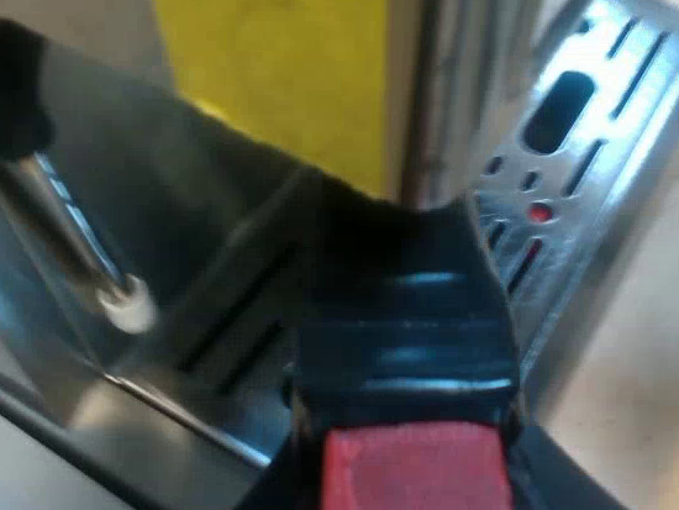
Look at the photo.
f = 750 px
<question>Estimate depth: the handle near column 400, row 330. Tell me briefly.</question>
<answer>Maybe 87mm.</answer>
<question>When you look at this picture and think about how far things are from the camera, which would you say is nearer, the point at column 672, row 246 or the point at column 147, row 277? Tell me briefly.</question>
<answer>I'd say the point at column 147, row 277.</answer>
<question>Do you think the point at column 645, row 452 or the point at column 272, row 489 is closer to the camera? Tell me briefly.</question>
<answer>The point at column 272, row 489 is closer.</answer>
